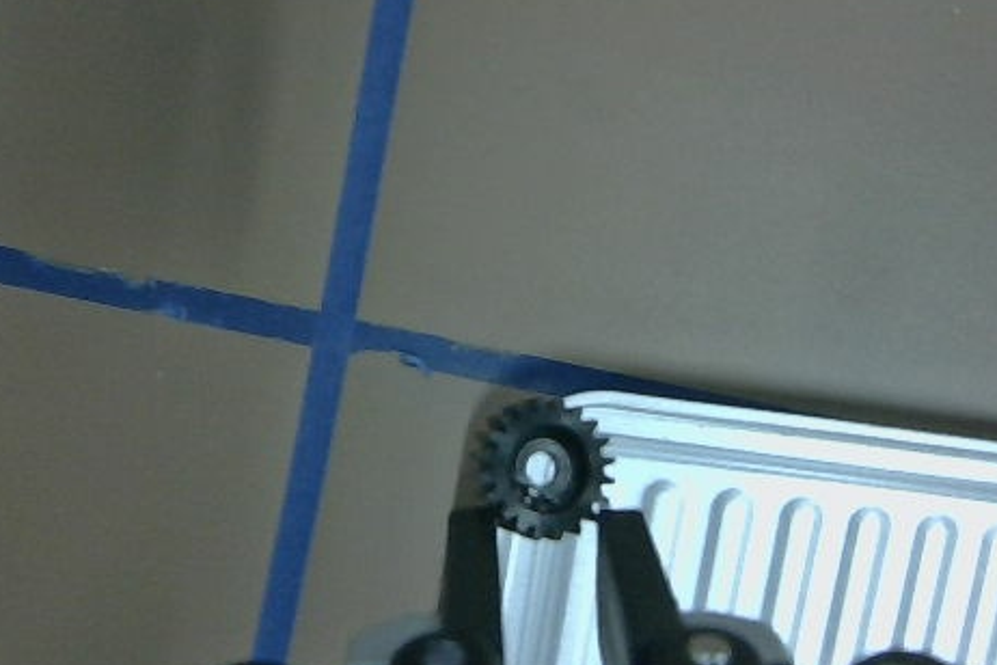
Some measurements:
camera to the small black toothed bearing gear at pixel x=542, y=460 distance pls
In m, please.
0.170 metres

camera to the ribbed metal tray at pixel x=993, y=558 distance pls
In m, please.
0.290 metres

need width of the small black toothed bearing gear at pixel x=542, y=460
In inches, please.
0.8 inches

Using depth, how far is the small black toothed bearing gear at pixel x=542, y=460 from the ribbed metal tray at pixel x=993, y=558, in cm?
19.3 centimetres

